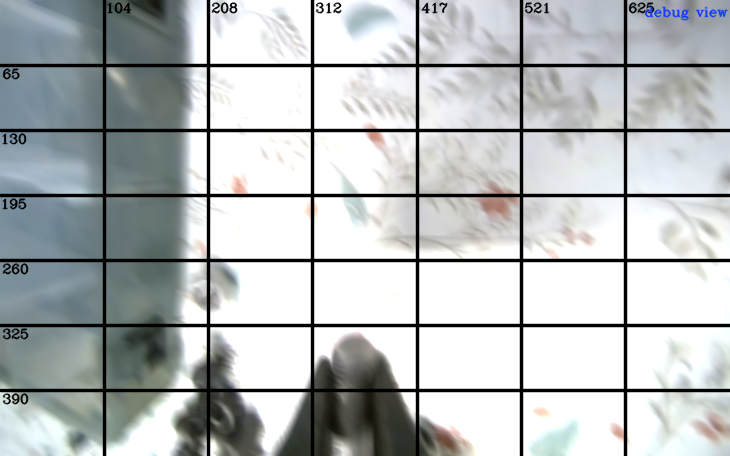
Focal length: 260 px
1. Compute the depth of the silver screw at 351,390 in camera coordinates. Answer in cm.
About 7.9 centimetres
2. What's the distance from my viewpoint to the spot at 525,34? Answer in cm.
About 10.3 centimetres
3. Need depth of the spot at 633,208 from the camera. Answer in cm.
About 10.3 centimetres
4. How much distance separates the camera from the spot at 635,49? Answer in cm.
About 9.5 centimetres
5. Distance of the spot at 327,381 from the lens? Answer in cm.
About 7.8 centimetres
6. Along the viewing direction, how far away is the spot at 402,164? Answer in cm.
About 12.5 centimetres
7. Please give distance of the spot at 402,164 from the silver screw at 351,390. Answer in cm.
About 9.2 centimetres
